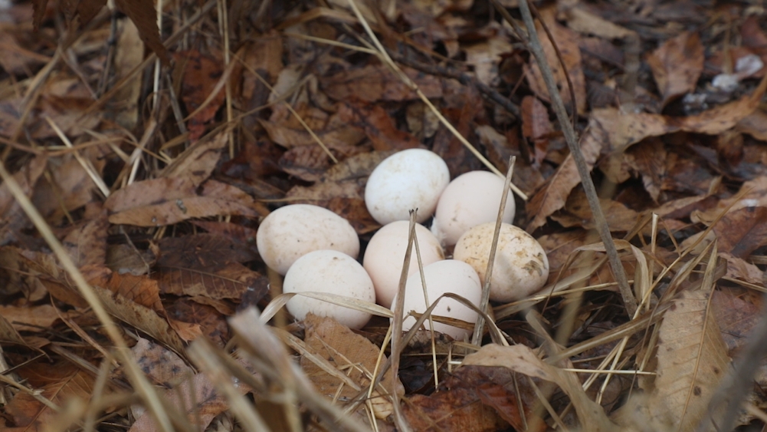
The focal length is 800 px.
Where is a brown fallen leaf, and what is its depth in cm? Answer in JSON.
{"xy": [178, 202], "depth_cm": 46.7}
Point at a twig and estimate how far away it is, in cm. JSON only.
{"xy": [492, 258], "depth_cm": 37.8}
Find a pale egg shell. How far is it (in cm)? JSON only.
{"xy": [303, 235], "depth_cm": 43.8}
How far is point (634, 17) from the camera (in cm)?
61.1
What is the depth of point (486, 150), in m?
0.502
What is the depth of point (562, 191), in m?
0.456
